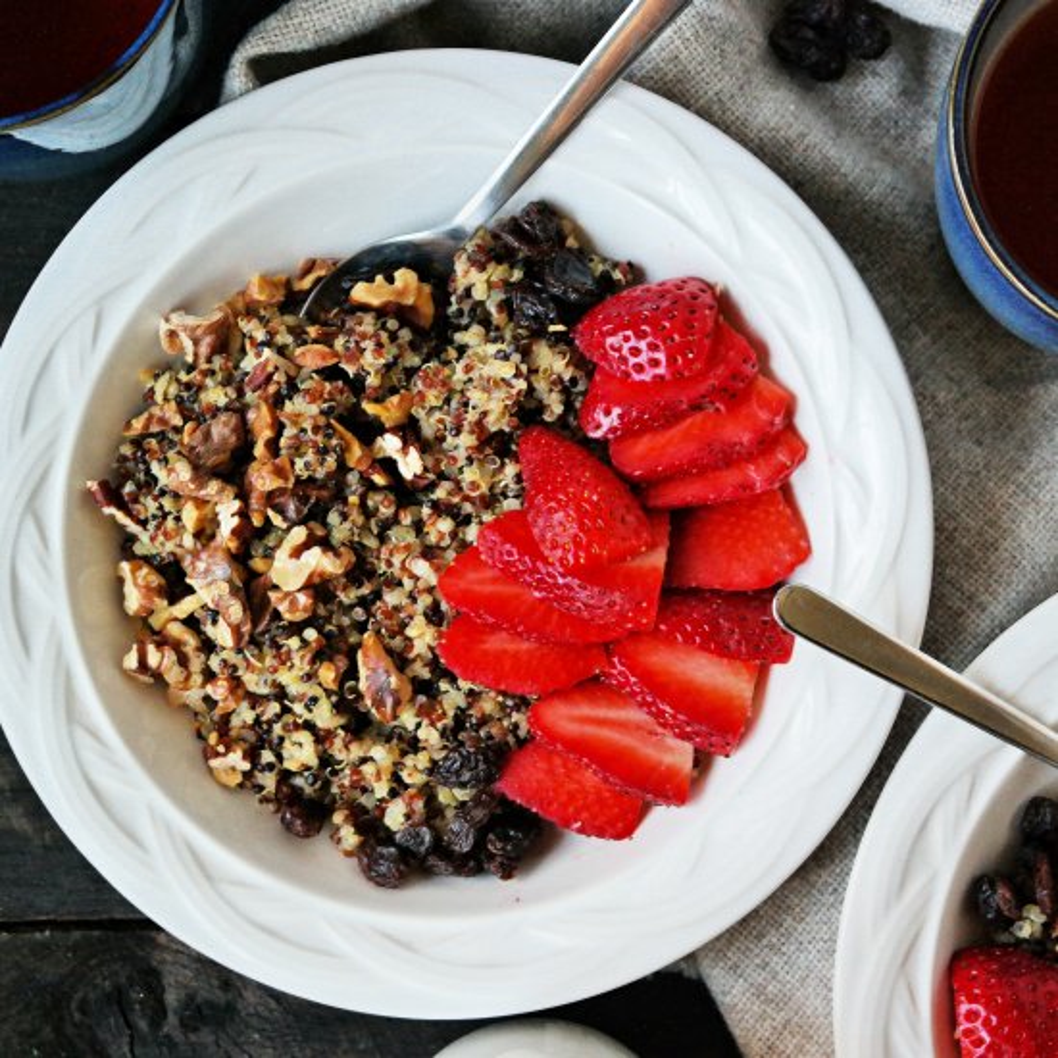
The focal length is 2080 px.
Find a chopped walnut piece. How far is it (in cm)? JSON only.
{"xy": [220, 591], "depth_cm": 48.5}
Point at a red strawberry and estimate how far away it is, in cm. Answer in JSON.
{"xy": [587, 589], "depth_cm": 47.7}
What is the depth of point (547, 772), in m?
0.499
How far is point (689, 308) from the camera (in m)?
0.476
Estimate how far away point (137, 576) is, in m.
0.497
